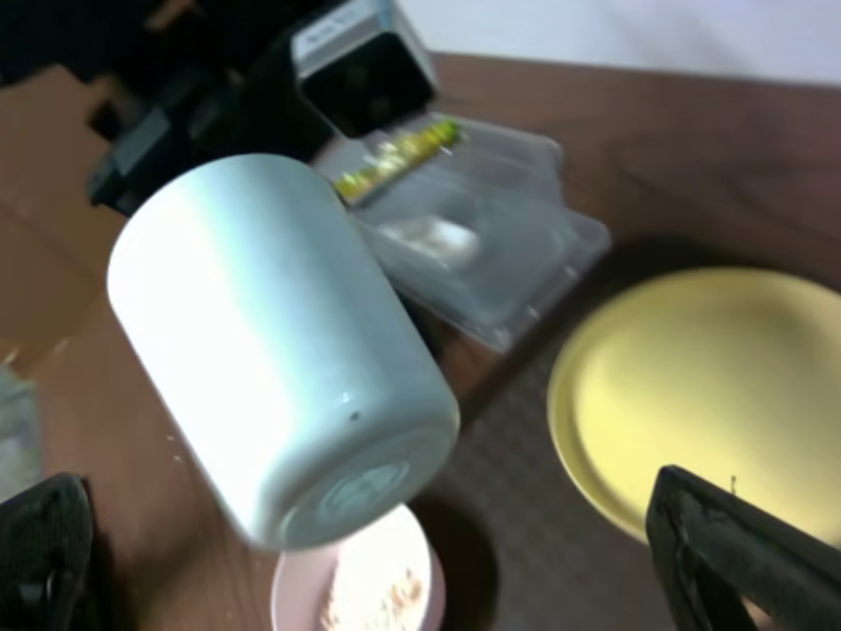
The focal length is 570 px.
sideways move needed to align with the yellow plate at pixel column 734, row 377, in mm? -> 229 millimetres to the right
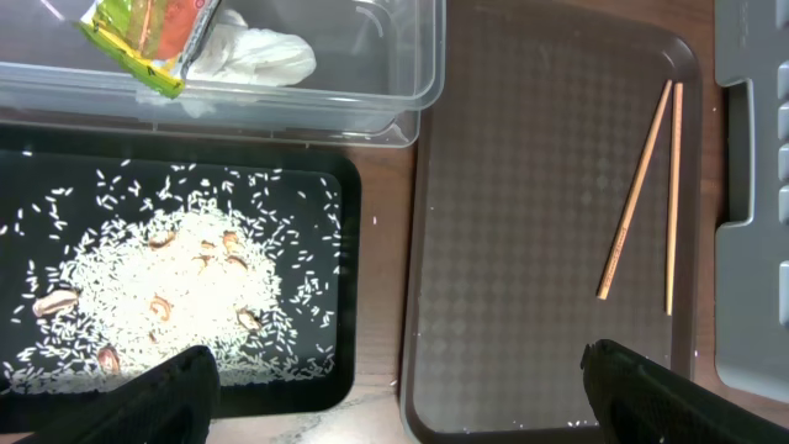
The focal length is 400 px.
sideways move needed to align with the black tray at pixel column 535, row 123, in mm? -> 131 millimetres to the right
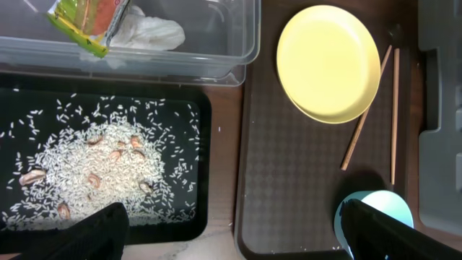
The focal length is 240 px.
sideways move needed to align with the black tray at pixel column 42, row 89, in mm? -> 233 millimetres to the left
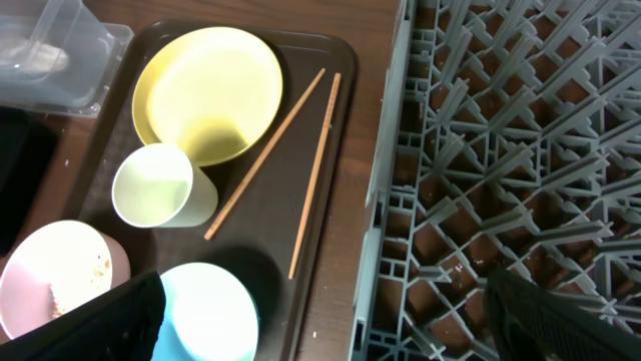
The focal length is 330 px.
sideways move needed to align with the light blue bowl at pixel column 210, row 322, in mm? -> 106 millimetres to the left
